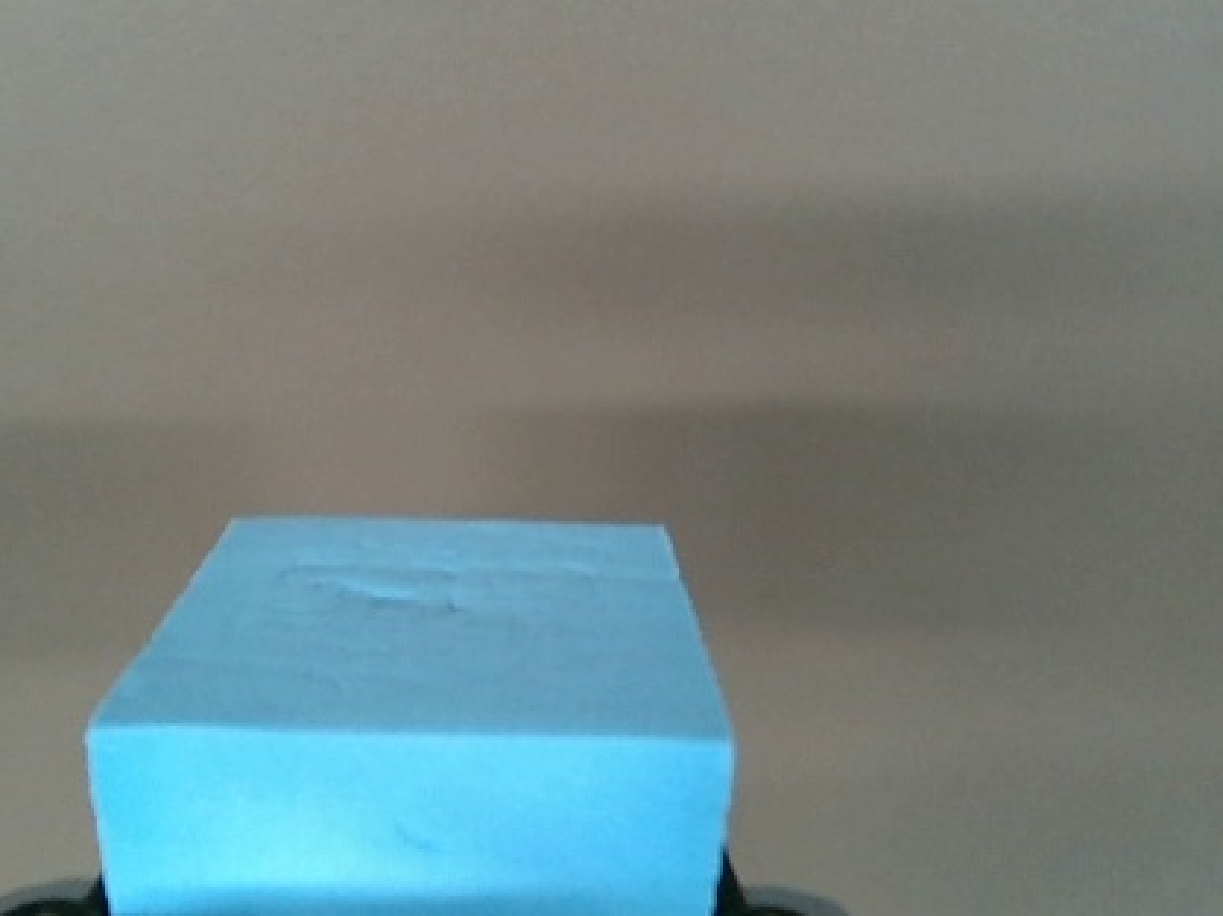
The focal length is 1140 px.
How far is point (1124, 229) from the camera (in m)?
0.306
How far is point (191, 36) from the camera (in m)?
0.285
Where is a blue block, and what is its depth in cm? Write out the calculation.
Pixel: (411, 765)
Edges: (98, 813), (724, 813)
Size in pixels = 724 - 98 = 626 px
Physical size ≈ 5.9 cm
Distance = focal length * physical size / size in pixels = 1140 * 5.9 / 626 = 10.7 cm
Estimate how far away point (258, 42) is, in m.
0.286
